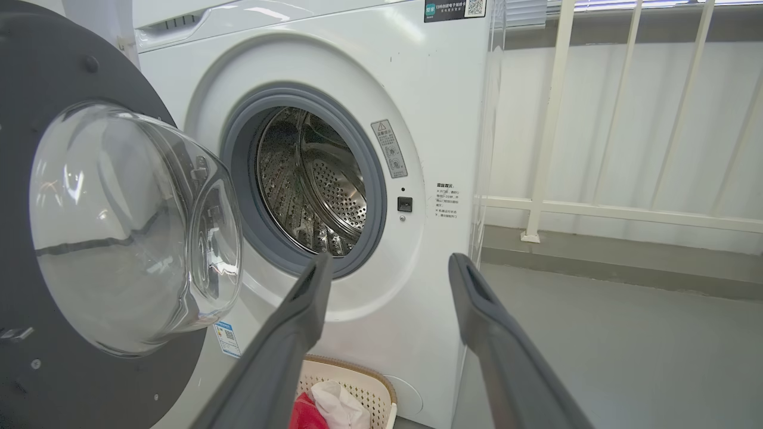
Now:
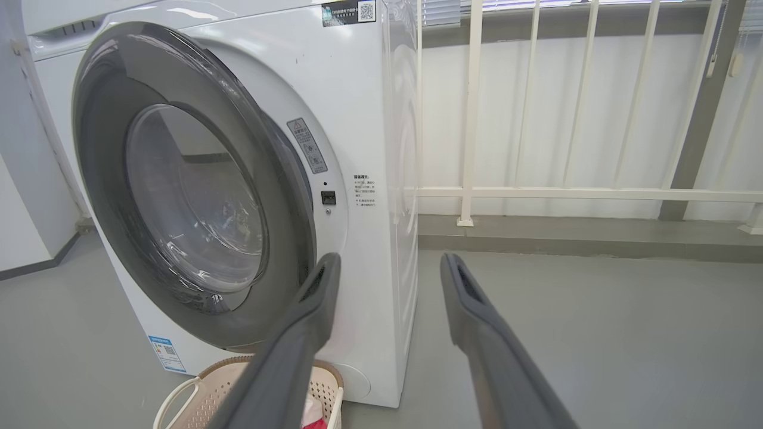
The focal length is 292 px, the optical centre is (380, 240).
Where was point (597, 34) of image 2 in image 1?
[708, 39]
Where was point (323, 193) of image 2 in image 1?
[399, 199]
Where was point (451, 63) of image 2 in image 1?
[531, 66]
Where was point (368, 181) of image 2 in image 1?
[452, 191]
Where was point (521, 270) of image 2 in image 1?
[593, 297]
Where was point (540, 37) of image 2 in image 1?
[638, 40]
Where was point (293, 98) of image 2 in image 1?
[382, 99]
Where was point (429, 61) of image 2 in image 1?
[508, 63]
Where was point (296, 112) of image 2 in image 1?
[383, 113]
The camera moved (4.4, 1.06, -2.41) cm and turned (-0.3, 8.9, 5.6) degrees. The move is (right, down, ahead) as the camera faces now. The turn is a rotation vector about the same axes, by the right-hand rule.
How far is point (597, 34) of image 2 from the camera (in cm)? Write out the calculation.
Match in image 1: (708, 39)
Lens distortion: too large to triangulate
Depth ≈ 105.8 cm
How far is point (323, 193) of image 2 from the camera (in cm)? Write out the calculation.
Match in image 1: (399, 199)
Lens distortion: small
Corrected for the turn = (399, 199) rotated by (0.3, -8.9, -5.6) degrees = (349, 198)
Parallax in x = 349 - 323 = 26 px
Pixels from centre = 349 - 380 = -31 px
Depth = (focal length × move right - pixels from centre × move ahead) / parallax = (292 × 4.4 - (-31) × (-2.41)) / 26 = (1284.8 - 74.71) / 26 = 1210.09 / 26 = 46.5 cm
